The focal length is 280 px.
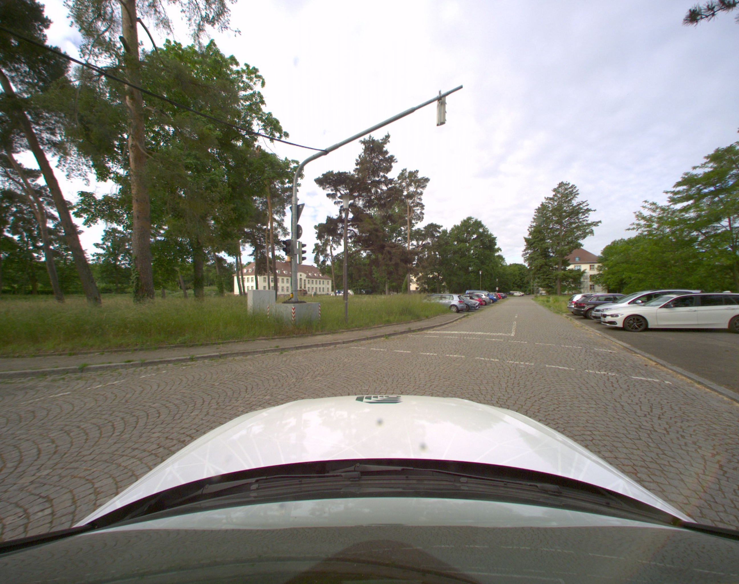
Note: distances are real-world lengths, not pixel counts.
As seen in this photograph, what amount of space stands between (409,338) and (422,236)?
211 ft

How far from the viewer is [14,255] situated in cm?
6445

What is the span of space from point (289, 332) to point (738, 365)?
436 inches

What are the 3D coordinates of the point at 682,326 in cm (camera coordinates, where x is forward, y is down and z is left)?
(1021, 133, -1135)

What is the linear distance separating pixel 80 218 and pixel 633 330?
1119 inches

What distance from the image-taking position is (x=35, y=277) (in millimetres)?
66141

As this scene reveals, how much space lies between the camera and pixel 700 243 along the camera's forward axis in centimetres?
1577

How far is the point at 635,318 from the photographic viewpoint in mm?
10762

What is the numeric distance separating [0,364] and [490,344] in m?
11.8

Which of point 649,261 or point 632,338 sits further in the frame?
point 649,261

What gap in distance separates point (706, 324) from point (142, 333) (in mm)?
18705

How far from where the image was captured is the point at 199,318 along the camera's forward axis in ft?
28.8

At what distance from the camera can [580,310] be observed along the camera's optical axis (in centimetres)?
1605

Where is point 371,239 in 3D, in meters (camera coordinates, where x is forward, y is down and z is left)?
(26.25, -4.77, 0.33)

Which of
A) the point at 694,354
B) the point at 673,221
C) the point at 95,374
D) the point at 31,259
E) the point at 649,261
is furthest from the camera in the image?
the point at 31,259

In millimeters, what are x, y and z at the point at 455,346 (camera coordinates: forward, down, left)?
(7950, 1590, -2317)

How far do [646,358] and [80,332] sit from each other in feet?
48.8

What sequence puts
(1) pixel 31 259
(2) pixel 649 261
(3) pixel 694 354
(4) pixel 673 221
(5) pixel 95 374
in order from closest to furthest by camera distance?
(5) pixel 95 374
(3) pixel 694 354
(4) pixel 673 221
(2) pixel 649 261
(1) pixel 31 259

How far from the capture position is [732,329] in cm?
968

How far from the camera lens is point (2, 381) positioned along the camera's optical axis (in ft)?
17.6

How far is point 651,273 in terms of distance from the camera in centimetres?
1769

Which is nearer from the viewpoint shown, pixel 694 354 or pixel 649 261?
pixel 694 354
